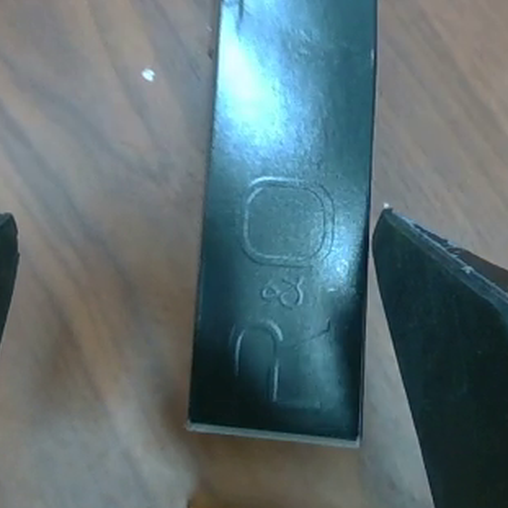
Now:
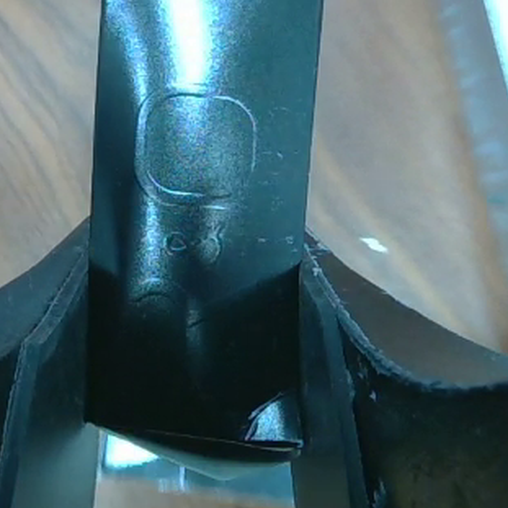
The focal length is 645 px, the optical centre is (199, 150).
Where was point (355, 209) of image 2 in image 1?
hidden
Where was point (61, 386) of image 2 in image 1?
on the gripper
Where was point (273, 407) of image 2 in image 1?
moved
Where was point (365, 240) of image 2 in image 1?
hidden
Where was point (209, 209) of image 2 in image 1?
moved
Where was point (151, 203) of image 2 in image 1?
moved
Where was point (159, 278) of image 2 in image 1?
moved
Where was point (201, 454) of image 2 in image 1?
moved
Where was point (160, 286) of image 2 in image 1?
moved
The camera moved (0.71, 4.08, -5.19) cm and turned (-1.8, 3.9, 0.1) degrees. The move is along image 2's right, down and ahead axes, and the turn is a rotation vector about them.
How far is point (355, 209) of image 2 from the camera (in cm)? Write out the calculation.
Match in image 1: hidden, so can't triangulate
Depth by eye ≈ 24.2 cm
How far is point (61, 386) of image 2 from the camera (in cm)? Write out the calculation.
Match in image 1: it moves with the camera, so can't triangulate
Depth by eye ≈ 8.3 cm
